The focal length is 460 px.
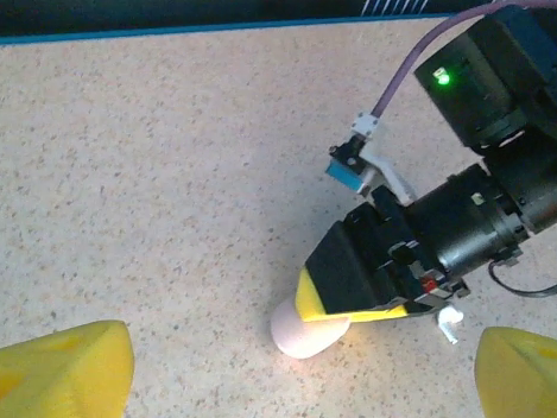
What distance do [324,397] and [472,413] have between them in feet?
0.382

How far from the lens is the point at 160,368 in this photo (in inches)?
12.32

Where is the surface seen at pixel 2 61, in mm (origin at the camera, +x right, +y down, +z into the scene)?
(-248, -133, 414)

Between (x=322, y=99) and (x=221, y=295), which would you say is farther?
(x=322, y=99)

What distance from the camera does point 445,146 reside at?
0.506 meters

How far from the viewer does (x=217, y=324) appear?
13.30 inches

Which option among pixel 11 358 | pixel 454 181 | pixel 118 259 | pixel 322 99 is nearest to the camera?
pixel 11 358

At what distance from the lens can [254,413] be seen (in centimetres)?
31.3

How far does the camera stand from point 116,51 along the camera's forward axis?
0.456 m

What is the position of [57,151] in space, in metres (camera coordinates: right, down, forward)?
(-0.179, -0.047, 0.379)

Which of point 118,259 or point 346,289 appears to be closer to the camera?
point 346,289

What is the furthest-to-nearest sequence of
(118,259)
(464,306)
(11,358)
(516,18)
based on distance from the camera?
(464,306) > (118,259) > (516,18) > (11,358)

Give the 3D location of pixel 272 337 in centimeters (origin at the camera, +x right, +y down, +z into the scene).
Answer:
(-0.4, 9.3, 34.2)

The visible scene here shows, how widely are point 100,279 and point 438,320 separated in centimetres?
26.5

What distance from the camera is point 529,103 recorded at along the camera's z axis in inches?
9.16

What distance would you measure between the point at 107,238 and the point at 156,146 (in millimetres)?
97

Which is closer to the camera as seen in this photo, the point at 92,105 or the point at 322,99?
the point at 92,105

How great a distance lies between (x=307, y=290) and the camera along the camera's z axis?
0.973 ft

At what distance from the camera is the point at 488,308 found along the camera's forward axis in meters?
0.403

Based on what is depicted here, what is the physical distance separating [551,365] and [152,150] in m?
0.373

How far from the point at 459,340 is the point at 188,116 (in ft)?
1.011

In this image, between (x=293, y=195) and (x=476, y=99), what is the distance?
196 mm

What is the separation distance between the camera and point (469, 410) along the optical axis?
350 mm
